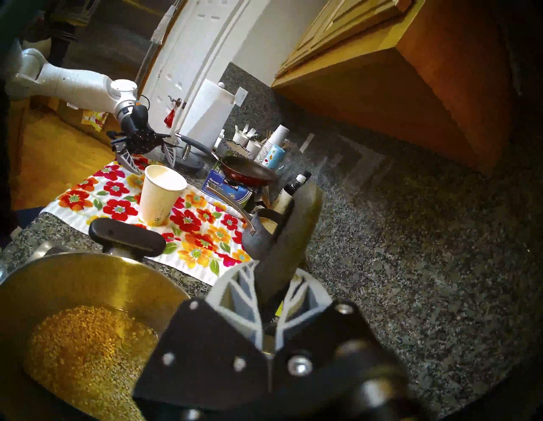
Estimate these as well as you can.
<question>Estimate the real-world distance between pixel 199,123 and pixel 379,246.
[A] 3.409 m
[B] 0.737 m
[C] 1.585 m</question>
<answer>[B]</answer>
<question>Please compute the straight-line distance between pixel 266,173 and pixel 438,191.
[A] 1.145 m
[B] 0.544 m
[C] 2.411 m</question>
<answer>[B]</answer>
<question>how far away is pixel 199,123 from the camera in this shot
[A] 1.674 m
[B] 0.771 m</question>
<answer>[B]</answer>
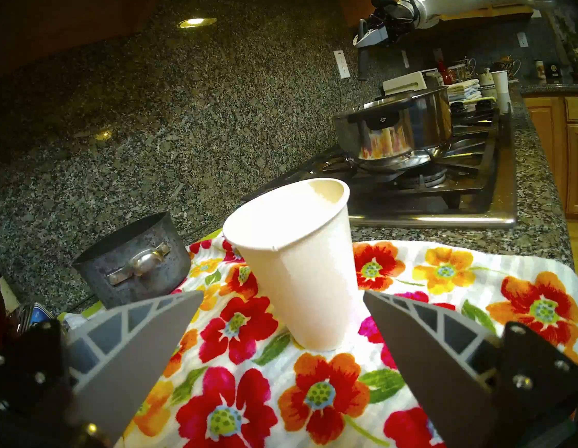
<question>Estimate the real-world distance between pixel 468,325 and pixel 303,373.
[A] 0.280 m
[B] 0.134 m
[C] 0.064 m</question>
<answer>[B]</answer>
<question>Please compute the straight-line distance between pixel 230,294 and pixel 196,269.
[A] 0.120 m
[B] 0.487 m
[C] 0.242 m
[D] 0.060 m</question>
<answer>[A]</answer>
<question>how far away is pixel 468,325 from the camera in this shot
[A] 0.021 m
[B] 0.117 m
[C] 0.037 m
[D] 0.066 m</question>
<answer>[D]</answer>
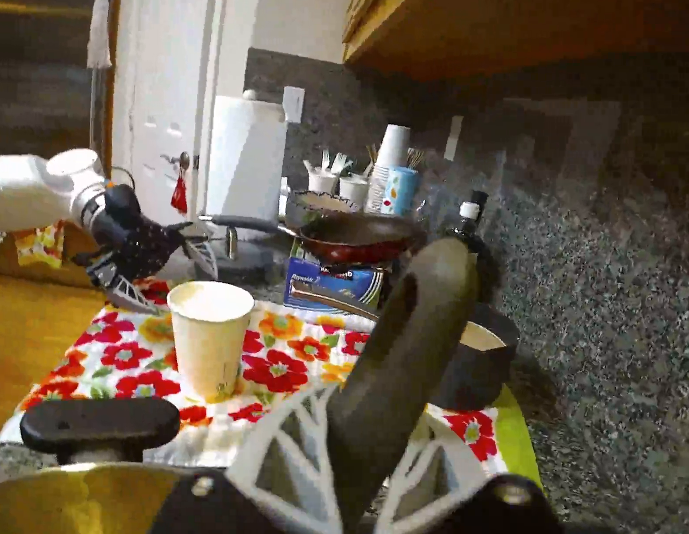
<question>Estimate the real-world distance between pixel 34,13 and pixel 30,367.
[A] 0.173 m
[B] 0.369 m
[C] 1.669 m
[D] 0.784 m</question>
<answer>[C]</answer>
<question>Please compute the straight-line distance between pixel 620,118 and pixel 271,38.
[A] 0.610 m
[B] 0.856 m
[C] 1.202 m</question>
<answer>[C]</answer>
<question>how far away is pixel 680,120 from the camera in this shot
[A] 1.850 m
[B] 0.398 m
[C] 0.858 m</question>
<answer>[B]</answer>
